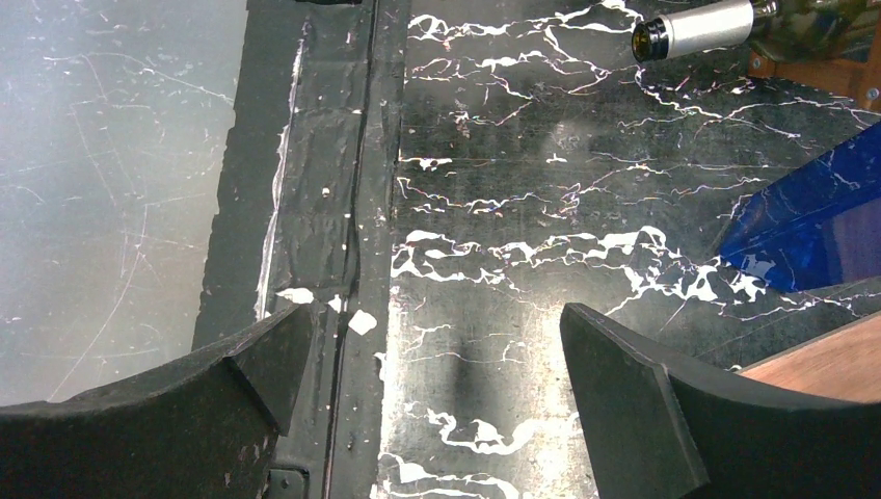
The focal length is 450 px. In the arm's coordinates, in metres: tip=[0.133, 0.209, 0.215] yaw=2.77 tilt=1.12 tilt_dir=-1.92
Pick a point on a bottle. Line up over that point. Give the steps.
Bottle: pixel (794, 30)
Spot straight below the gripper: (450, 344)
Offset right in the picture ≈ 0.229 m
Offset up in the picture ≈ 0.192 m
Picture right, in the arm's axes = (cos(yaw), sin(yaw)) = (cos(2.77), sin(2.77)) = (-0.932, 0.363)
Picture up, in the arm's axes = (-sin(yaw), cos(yaw)) = (-0.363, -0.932)
Move = offset right × picture right + offset up × picture up = 0.229 × (-0.932, 0.363) + 0.192 × (-0.363, -0.932) = (-0.283, -0.096) m
Goal = tip + move = (0.133, 0.209) + (-0.283, -0.096) = (-0.150, 0.113) m
Distance to move = √((-0.283)² + (-0.096)²) = 0.299 m
Lined up before the move (within 0.02 m)? 0.299 ≥ 0.02, so no
